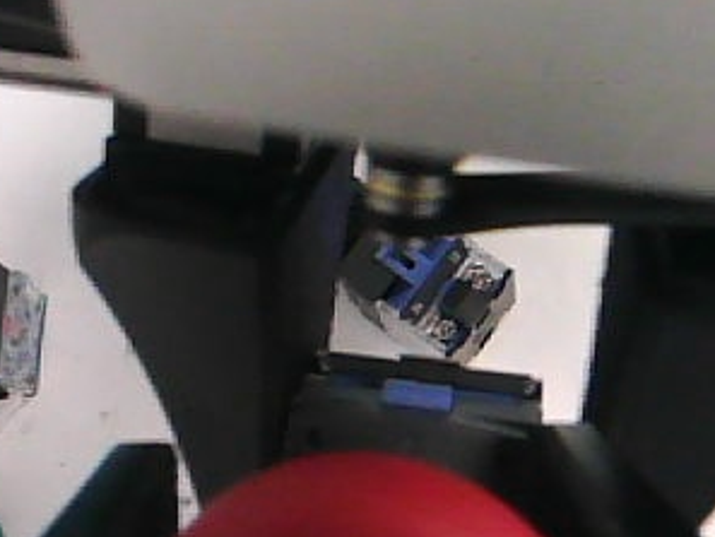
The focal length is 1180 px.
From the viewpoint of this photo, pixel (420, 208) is 129 mm away.
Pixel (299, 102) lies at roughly 72 mm from the camera.
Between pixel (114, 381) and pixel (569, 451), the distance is 278 mm.
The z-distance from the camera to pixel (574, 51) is 66 mm.
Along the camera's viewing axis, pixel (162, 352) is 132 mm out.
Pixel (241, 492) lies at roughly 89 mm from the camera.
